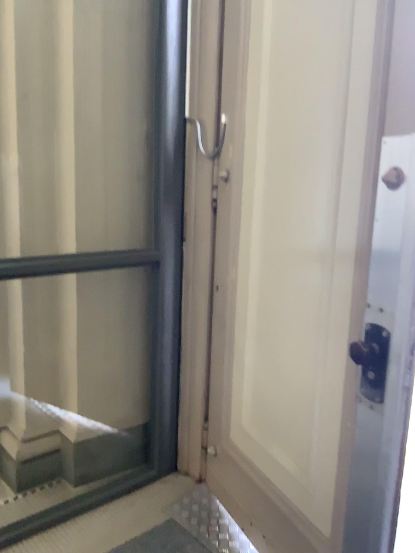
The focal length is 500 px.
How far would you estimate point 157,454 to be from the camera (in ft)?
8.39

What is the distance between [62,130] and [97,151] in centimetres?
19

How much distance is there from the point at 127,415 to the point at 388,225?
1814mm

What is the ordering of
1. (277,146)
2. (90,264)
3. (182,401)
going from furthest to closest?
(182,401) > (90,264) > (277,146)

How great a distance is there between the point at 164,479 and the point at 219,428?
468mm

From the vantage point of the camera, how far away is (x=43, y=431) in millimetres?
2472

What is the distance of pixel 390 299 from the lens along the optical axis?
51.6 inches

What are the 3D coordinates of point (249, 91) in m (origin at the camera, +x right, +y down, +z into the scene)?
(0.16, -0.71, 1.92)

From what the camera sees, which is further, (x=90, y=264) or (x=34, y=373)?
(x=34, y=373)

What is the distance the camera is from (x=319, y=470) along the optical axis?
165cm

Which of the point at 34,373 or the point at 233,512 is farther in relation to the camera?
the point at 34,373

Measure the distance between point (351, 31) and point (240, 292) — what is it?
103 cm

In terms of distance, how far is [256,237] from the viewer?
6.44ft

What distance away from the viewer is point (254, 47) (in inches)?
74.1

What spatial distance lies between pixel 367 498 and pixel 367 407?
0.86 ft

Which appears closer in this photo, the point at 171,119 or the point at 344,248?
the point at 344,248

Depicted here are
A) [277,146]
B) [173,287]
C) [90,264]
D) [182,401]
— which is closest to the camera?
[277,146]

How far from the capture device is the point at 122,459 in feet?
8.56

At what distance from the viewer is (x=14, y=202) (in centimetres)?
227

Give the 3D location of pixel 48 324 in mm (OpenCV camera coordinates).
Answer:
(-777, 237, 2453)

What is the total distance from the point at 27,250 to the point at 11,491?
45.4 inches

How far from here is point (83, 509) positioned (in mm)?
2257

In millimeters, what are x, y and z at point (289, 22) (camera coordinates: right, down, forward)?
(275, -860, 1682)
